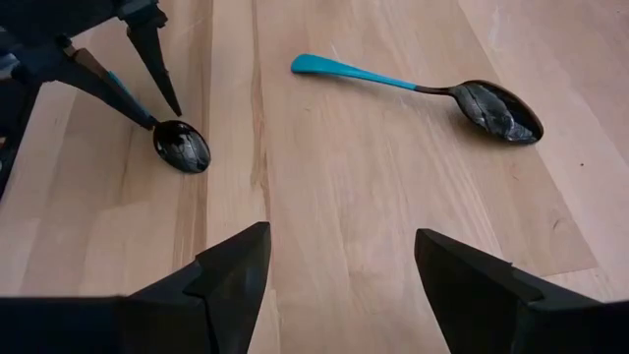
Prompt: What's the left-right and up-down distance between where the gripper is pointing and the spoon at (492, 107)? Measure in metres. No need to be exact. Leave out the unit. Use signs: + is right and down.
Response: (0.11, -0.03)

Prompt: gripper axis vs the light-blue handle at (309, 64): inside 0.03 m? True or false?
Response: False.

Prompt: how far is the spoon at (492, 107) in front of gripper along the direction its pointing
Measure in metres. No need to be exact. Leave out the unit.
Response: 0.12

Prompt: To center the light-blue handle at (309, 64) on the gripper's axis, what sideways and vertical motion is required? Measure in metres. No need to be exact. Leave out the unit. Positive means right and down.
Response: (-0.02, -0.05)

